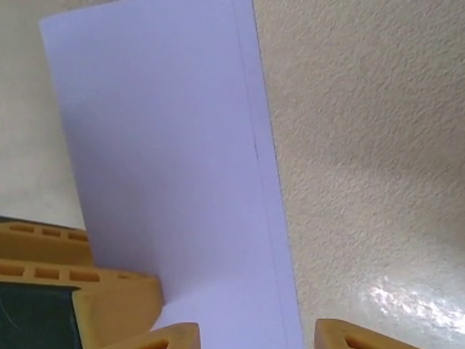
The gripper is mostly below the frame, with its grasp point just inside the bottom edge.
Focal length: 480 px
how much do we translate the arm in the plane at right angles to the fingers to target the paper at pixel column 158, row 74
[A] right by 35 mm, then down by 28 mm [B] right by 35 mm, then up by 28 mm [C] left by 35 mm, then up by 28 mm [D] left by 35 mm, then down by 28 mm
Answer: [C]
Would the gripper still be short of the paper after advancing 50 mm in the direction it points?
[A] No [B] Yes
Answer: [B]
